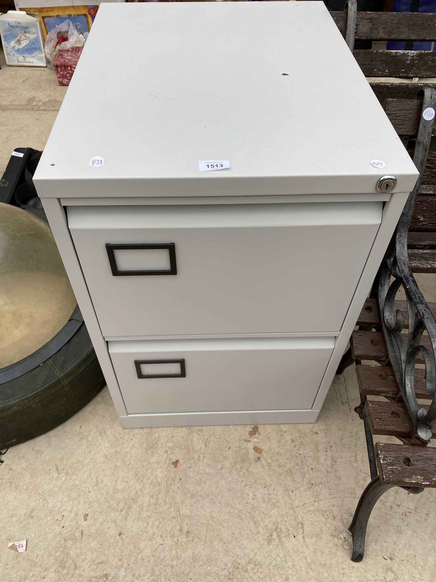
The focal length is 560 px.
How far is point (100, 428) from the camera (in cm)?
118.5
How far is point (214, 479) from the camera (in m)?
1.119
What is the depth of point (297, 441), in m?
1.168
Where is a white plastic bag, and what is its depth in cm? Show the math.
Pixel: (62, 39)
Edge pixels: (45, 51), (77, 29)
Size in pixels = sqrt((77 - 45)^2 + (51 - 29)^2) = 39 px
Actual size: about 14.8 cm
Depth = focal length * actual size / size in pixels = 560 * 14.8 / 39 = 212.5 cm
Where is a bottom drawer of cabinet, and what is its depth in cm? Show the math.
Pixel: (220, 373)
Edge pixels: (117, 377), (325, 368)
Size in pixels = sqrt((325 - 117)^2 + (377 - 368)^2) = 208 px
Actual size: about 37.9 cm
Depth = focal length * actual size / size in pixels = 560 * 37.9 / 208 = 102.0 cm
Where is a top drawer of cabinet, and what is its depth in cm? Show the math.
Pixel: (223, 265)
Edge pixels: (84, 269), (365, 260)
Size in pixels = sqrt((365 - 84)^2 + (269 - 260)^2) = 281 px
Actual size: about 41.9 cm
Depth = focal length * actual size / size in pixels = 560 * 41.9 / 281 = 83.5 cm
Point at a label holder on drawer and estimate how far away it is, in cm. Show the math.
Pixel: (142, 247)
Edge pixels: (107, 256), (175, 259)
Size in pixels = sqrt((175 - 107)^2 + (259 - 256)^2) = 68 px
Actual size: about 9.7 cm
Depth = focal length * actual size / size in pixels = 560 * 9.7 / 68 = 79.9 cm
